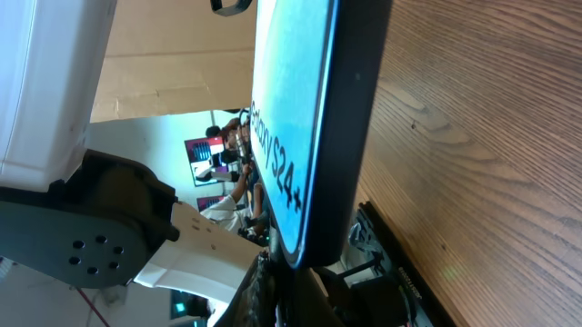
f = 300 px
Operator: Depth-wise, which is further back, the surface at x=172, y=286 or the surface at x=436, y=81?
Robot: Given the surface at x=172, y=286 and the surface at x=436, y=81, the farther one from the lens is the surface at x=436, y=81.
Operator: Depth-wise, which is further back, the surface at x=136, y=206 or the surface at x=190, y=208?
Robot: Given the surface at x=136, y=206 and the surface at x=190, y=208, the farther one from the lens is the surface at x=190, y=208.
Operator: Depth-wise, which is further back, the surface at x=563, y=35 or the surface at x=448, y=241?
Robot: Given the surface at x=563, y=35 and the surface at x=448, y=241, the farther one from the lens is the surface at x=448, y=241.
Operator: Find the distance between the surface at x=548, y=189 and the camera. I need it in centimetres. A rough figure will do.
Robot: The surface at x=548, y=189 has a depth from the camera of 21 cm.
